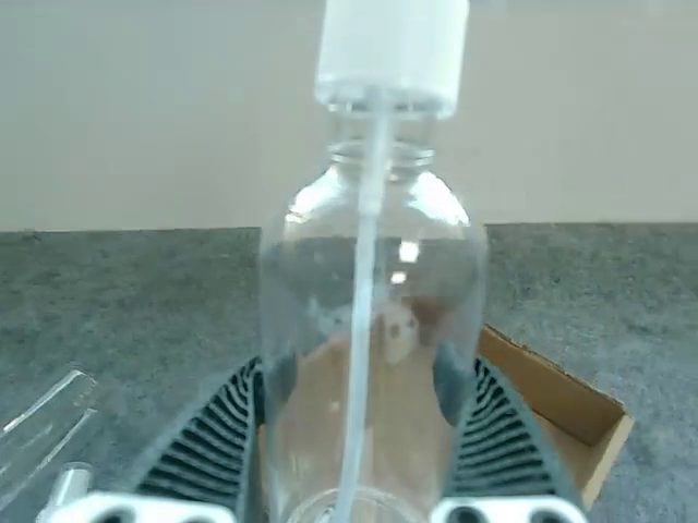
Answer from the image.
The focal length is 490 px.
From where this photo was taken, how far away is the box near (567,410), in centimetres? Approx. 28.2 centimetres.
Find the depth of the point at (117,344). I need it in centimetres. Approx. 34.2 centimetres.
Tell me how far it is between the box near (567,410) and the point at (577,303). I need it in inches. Approx. 4.6 inches.
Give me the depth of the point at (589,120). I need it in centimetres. Approx. 38.8 centimetres.
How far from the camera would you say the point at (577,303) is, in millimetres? Approx. 374 millimetres.
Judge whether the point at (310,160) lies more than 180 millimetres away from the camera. Yes.
